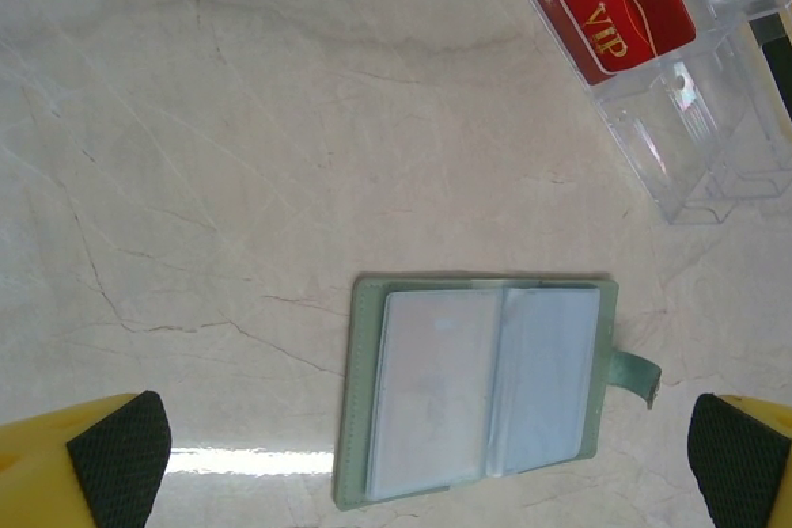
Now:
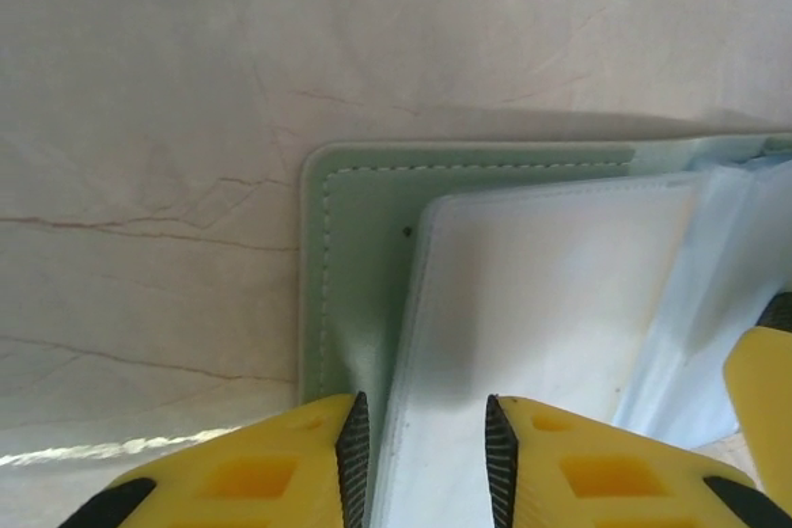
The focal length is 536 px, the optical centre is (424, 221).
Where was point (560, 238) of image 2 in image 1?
[448, 315]
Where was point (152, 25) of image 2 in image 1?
[319, 240]
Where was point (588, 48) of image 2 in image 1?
[451, 245]
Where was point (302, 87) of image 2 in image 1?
[356, 258]
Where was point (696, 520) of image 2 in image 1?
on the gripper
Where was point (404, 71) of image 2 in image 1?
[387, 253]
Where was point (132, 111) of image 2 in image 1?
[309, 264]
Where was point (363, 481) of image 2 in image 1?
on the gripper
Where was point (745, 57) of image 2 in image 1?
[518, 247]
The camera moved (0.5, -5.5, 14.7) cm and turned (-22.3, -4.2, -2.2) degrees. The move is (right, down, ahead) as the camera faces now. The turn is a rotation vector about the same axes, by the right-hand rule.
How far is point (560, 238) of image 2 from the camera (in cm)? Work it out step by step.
In image 1: (448, 315)
Lens distortion: small
Corrected for the turn = (448, 315) rotated by (22.3, 4.2, 2.2) degrees = (489, 105)
Shift in y = 105 - 238 = -133 px
Pixels from centre = 105 - 221 = -116 px
Depth = (focal length * move down - pixels from centre * move ahead) / shift = (536 * (-5.5) - (-116) * 14.7) / (-133) = (-2948 - (-1705.2)) / (-133) = -1242.8 / (-133) = 9.3 cm
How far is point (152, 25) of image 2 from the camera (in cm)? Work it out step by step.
In image 1: (319, 240)
Lens distortion: small
Corrected for the turn = (319, 240) rotated by (22.3, 4.2, 2.2) degrees = (358, 20)
Shift in x = 358 - 152 = 206 px
Pixels from centre = 358 - 424 = -66 px
Depth = (focal length * move right - pixels from centre * move ahead) / shift = (536 * 0.5 - (-66) * 14.7) / 206 = (268 - (-970.2)) / 206 = 1238.2 / 206 = 6.0 cm
